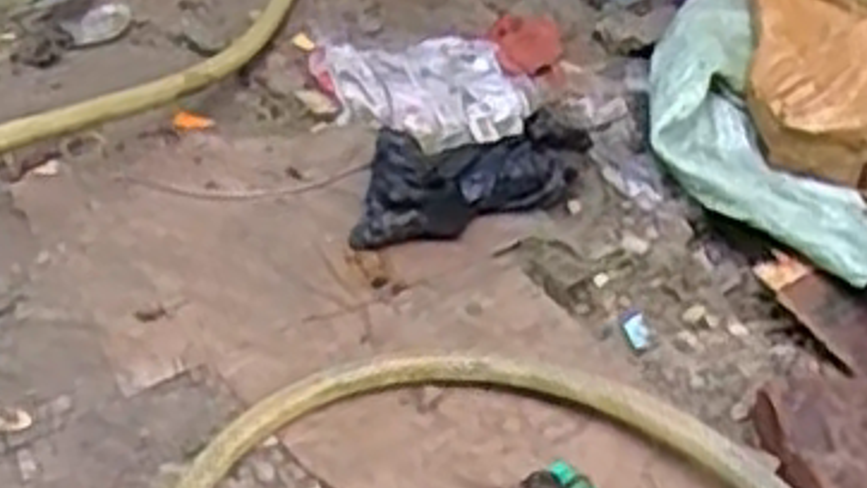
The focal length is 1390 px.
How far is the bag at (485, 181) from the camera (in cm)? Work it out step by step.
Edge pixels: (365, 191), (578, 170)
Physical span: about 16.1 cm
Span in the image = sqrt((578 - 365)^2 + (191 - 170)^2) = 214 px
Distance from the camera = focal length * physical span / span in the image = 1390 * 16.1 / 214 = 104.6 cm
